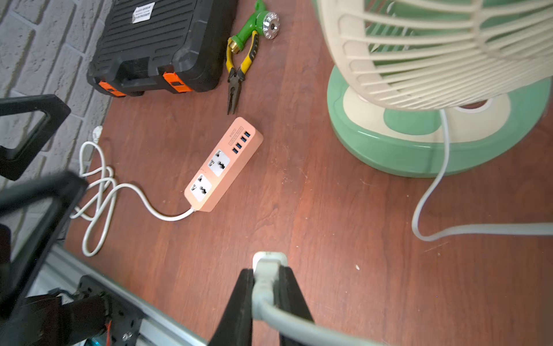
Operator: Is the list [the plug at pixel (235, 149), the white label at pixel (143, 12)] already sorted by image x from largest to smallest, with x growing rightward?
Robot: yes
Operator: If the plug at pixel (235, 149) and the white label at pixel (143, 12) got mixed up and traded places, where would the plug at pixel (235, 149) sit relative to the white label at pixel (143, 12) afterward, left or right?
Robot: left
